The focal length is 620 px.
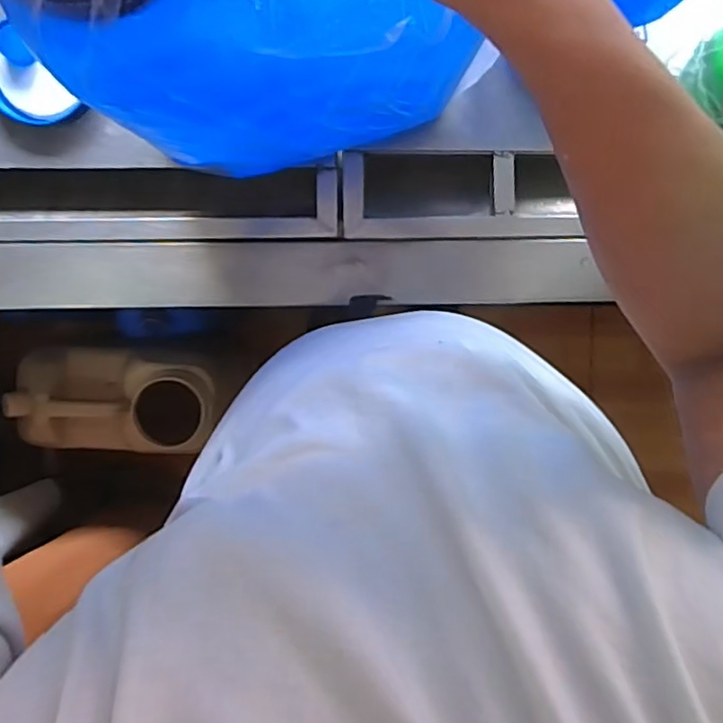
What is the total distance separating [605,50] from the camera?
10.03 inches

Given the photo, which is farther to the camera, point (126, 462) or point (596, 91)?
point (126, 462)

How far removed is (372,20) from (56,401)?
84.7 centimetres

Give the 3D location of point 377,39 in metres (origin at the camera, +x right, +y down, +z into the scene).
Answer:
(0.010, -0.199, 0.368)

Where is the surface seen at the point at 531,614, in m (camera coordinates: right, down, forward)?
(0.059, 0.087, 0.222)

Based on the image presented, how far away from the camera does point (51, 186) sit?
2.564ft

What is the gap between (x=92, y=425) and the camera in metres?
1.031

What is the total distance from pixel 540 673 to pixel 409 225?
611mm

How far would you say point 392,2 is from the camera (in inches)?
13.98

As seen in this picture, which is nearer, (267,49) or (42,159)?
(267,49)

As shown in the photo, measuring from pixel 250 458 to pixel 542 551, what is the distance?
0.600 feet

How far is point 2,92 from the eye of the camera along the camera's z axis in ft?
2.319

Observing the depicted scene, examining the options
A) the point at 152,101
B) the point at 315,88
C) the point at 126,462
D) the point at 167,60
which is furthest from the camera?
the point at 126,462

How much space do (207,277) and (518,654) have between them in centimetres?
66.3

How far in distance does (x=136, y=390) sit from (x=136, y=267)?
280 millimetres

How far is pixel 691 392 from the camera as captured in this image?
31.6 centimetres

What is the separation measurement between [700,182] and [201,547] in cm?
26.9

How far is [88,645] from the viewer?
23.5 centimetres

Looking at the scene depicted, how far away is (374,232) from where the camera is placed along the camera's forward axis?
742 millimetres

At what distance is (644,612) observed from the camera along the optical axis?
0.208 metres

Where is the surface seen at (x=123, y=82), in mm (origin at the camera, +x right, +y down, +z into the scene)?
(-142, -167, 363)

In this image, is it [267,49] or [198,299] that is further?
[198,299]

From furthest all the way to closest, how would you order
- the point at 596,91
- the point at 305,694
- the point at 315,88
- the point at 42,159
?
the point at 42,159
the point at 315,88
the point at 596,91
the point at 305,694
